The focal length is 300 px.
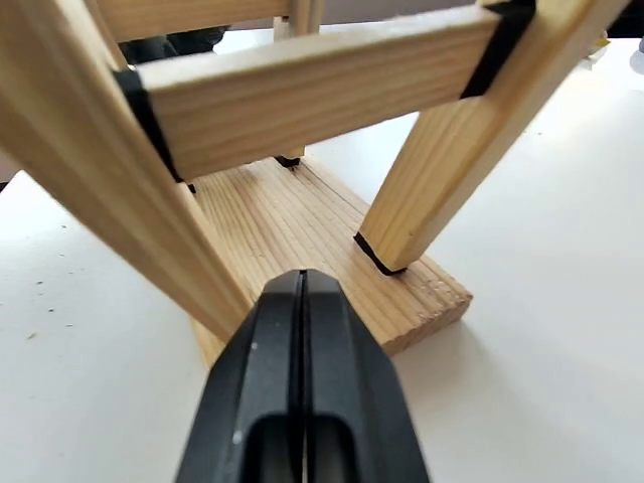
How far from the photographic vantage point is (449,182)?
0.117m

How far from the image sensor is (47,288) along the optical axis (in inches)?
7.75

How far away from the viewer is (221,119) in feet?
0.220

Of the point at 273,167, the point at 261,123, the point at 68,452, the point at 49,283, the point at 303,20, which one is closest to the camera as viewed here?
the point at 261,123

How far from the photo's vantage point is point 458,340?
0.165 metres

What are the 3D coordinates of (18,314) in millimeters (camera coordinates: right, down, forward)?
(-177, 33, 183)

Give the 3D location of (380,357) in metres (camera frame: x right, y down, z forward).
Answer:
(0.015, 0.022, 0.067)

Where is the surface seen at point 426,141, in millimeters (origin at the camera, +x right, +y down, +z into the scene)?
(45, -47, 120)

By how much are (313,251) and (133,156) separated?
0.131 metres

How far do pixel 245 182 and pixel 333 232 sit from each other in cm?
9.0

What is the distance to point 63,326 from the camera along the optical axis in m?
0.177

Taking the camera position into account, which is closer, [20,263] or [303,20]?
[303,20]

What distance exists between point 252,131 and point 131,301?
16.1cm

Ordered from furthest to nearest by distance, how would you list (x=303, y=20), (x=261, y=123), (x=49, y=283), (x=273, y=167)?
(x=273, y=167) > (x=49, y=283) > (x=303, y=20) > (x=261, y=123)

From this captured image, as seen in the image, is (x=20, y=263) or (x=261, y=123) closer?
(x=261, y=123)

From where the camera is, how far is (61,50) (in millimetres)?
45

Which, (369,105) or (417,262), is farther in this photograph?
(417,262)

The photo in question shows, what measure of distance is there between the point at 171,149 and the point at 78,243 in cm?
21.4

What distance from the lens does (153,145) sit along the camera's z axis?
2.54 inches

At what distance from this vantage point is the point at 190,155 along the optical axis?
0.070 m

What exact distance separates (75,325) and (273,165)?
6.89 inches

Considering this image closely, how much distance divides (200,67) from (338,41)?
0.031 metres

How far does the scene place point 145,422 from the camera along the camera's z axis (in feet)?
0.460
